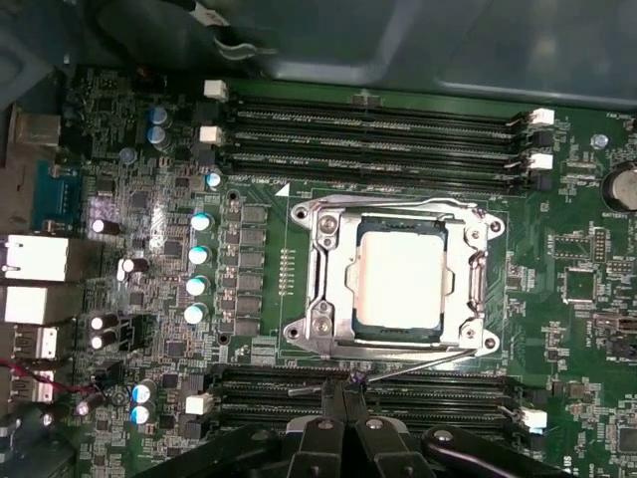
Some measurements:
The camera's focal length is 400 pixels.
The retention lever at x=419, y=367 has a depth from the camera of 18.6 centimetres.
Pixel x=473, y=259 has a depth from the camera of 18.6 centimetres.
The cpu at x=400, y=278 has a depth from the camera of 18.1 centimetres.
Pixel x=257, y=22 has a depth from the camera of 15.1 centimetres.
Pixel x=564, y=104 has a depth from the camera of 19.7 centimetres.
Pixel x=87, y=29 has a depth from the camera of 14.3 centimetres.
